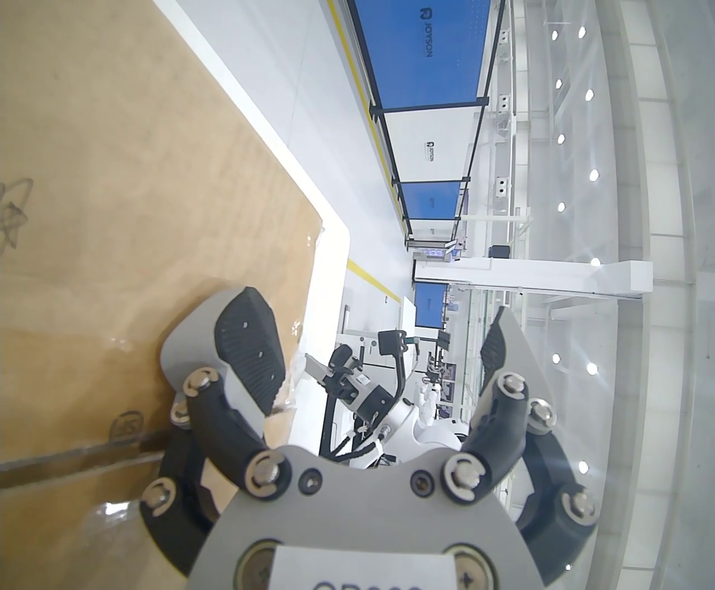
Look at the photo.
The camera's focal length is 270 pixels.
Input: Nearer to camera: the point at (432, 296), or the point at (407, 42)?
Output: the point at (407, 42)
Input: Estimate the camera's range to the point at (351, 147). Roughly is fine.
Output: 2.3 meters
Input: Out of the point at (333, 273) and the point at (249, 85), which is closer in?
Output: the point at (333, 273)
